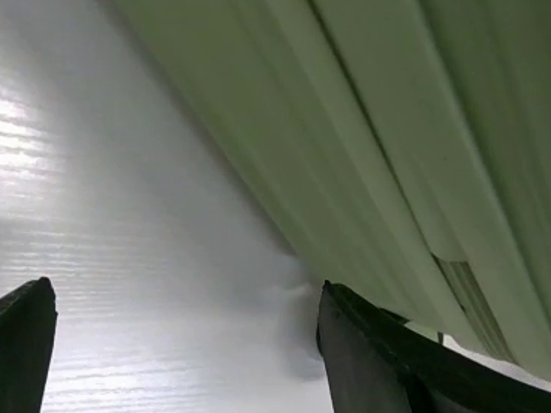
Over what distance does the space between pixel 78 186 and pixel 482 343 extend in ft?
0.57

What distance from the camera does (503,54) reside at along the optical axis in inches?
5.13

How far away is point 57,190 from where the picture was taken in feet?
0.76

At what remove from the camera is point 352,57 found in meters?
0.16

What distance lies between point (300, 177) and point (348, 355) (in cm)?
12.3

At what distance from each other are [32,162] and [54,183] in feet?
0.04

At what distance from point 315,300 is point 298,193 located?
0.11 meters

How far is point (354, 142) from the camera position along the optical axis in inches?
7.31

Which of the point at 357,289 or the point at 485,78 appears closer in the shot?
the point at 485,78

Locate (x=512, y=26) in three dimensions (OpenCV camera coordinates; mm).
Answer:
(47, -36, 123)

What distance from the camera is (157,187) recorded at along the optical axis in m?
0.26

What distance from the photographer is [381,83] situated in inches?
6.26

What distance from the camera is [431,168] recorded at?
17.4cm

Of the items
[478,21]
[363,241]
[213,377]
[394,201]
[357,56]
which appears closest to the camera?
[478,21]

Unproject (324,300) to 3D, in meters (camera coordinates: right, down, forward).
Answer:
(0.012, 0.023, 0.145)

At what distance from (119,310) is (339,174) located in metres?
0.12

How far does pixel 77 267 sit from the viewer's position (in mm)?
239

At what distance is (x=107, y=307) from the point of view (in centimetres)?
25.1

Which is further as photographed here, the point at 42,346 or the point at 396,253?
the point at 396,253

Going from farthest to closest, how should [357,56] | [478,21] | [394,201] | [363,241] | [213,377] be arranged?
[213,377]
[363,241]
[394,201]
[357,56]
[478,21]

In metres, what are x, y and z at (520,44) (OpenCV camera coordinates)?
(0.050, -0.033, 0.126)

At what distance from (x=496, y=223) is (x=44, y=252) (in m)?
0.17

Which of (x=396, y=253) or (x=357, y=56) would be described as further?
(x=396, y=253)
